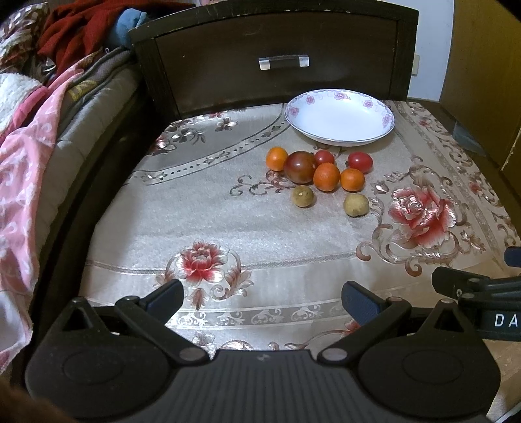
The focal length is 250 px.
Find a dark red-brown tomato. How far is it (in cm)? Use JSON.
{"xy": [300, 167], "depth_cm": 28.3}
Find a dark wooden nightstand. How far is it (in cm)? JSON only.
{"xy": [274, 61], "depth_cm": 35.8}
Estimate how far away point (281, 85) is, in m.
0.410
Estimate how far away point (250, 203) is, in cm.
29.4
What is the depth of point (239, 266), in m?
0.244
